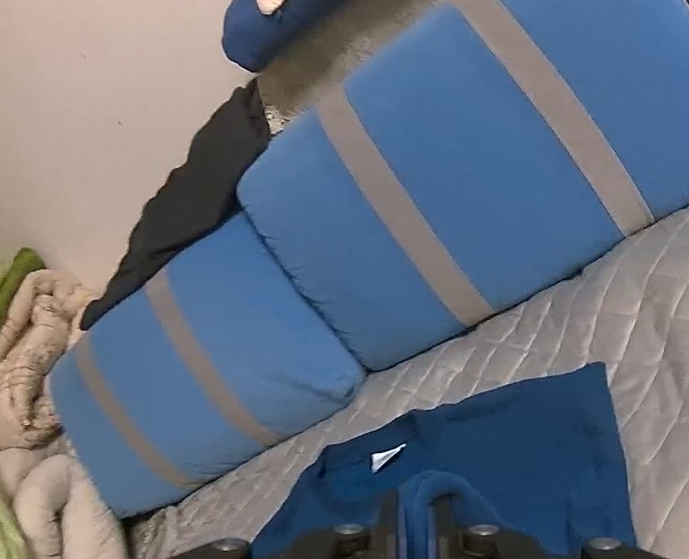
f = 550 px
Operator: Which is nearer to the camera, would you say: point (327, 379) or point (166, 30)?
Robot: Point (327, 379)
Operator: distance camera point (173, 388)
Round it.
Robot: 82 cm
Operator: is point (259, 341) nearer to camera compared to point (338, 545)
Answer yes or no.
Robot: No
